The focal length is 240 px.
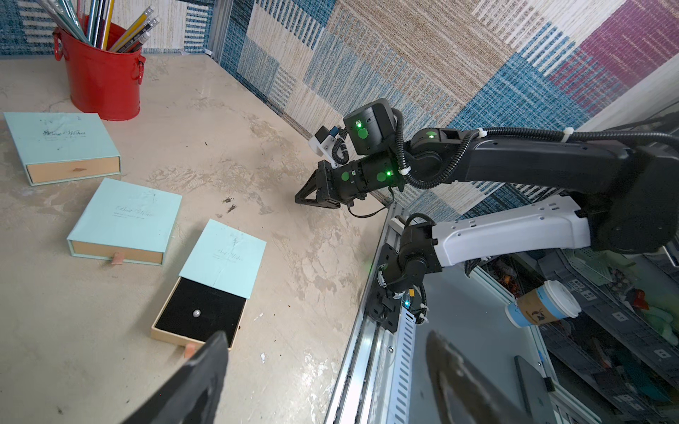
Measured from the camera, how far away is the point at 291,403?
0.297 metres

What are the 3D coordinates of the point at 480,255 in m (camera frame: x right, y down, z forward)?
(0.248, 0.076, 0.387)

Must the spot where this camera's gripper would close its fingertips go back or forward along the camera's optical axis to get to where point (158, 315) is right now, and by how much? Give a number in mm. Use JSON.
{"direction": "forward", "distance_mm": 158}

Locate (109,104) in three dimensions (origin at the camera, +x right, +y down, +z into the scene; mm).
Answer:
(-361, -156, 390)

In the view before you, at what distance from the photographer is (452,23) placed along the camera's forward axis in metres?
0.506

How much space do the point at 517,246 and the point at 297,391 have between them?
37.1 centimetres

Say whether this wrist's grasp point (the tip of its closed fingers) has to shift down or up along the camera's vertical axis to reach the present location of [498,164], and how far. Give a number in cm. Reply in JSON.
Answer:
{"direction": "up", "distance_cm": 10.1}

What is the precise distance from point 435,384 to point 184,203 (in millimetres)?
408

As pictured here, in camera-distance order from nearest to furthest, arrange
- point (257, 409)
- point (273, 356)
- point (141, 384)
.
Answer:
1. point (141, 384)
2. point (257, 409)
3. point (273, 356)

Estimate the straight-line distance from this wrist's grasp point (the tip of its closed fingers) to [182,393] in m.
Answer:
0.051

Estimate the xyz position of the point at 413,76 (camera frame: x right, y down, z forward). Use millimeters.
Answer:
(207, -295, 578)

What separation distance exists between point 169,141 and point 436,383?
0.521m

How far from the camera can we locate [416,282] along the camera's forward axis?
1.432 ft

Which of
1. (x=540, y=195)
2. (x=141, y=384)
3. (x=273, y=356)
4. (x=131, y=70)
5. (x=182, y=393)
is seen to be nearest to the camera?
(x=182, y=393)

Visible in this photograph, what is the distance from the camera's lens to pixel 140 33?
384 mm

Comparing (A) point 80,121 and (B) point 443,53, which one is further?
(B) point 443,53

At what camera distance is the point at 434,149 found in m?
0.330

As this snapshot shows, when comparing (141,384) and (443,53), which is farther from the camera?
(443,53)

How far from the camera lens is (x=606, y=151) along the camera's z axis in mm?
284

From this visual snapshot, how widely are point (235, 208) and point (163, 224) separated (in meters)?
0.129

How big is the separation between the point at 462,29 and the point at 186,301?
0.681 meters

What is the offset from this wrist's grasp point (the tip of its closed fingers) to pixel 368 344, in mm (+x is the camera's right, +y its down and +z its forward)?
(67, 172, 309)

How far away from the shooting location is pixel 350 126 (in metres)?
0.356

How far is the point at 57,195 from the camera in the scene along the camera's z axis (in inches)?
11.89

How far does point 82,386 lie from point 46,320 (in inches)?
2.85

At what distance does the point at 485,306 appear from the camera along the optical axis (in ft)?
2.130

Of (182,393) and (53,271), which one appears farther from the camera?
(53,271)
